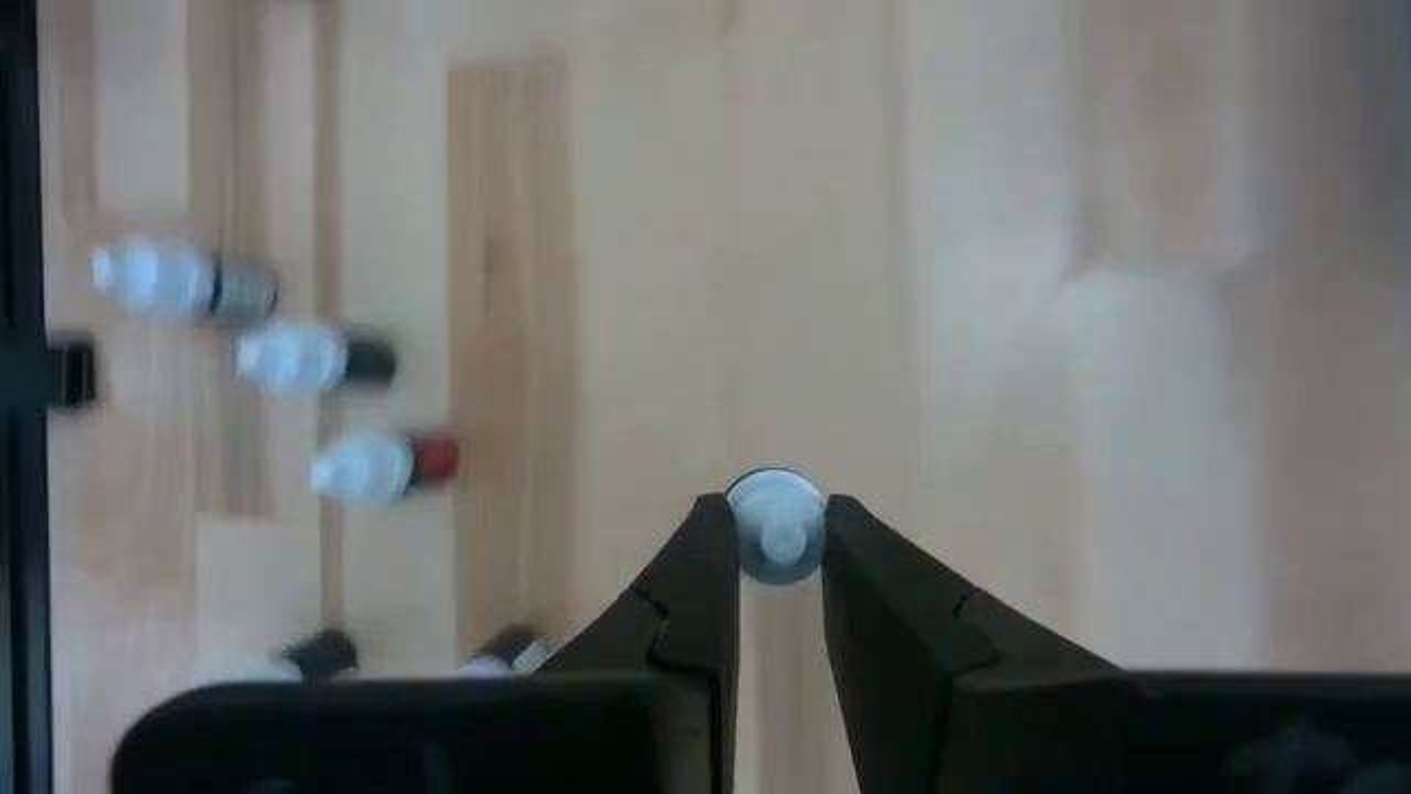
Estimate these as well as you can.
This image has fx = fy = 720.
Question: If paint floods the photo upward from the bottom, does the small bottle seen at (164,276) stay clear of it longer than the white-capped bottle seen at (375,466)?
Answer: Yes

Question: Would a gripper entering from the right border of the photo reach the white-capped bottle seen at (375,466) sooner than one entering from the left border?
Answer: No

